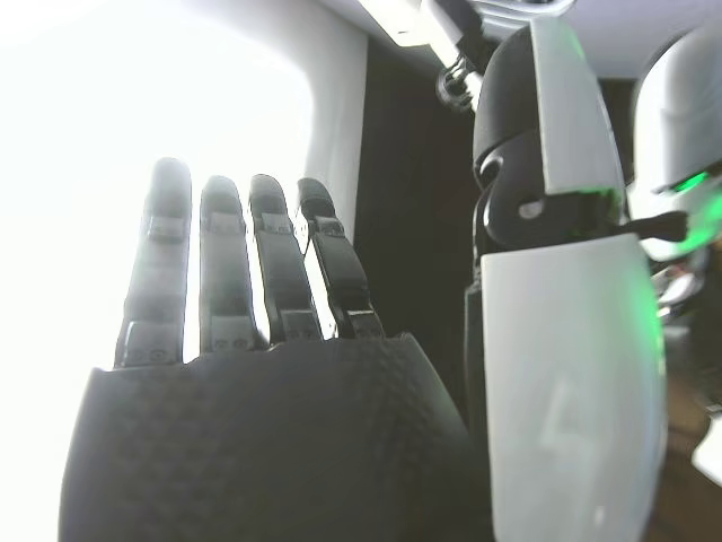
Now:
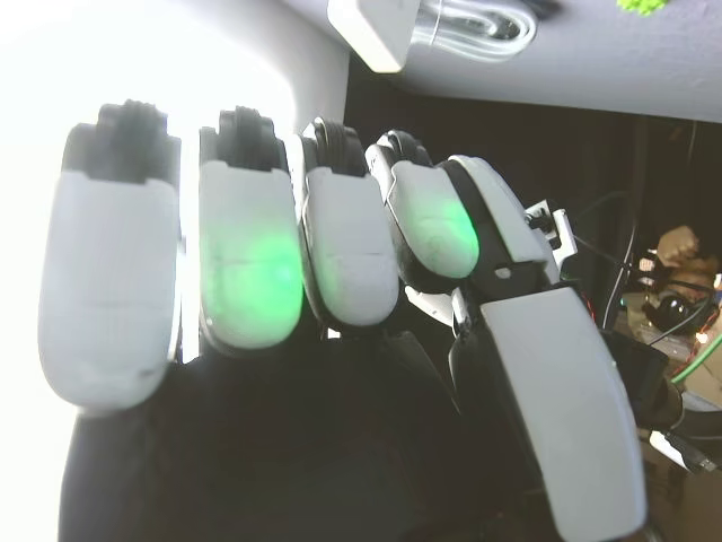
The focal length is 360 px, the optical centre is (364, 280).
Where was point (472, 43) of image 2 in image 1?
[506, 11]
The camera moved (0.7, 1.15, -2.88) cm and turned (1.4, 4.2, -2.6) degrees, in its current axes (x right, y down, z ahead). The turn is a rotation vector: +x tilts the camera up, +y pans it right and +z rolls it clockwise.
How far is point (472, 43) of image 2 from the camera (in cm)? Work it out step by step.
In image 1: (506, 11)
Lens distortion: too large to triangulate
Estimated depth ~ 37.8 cm
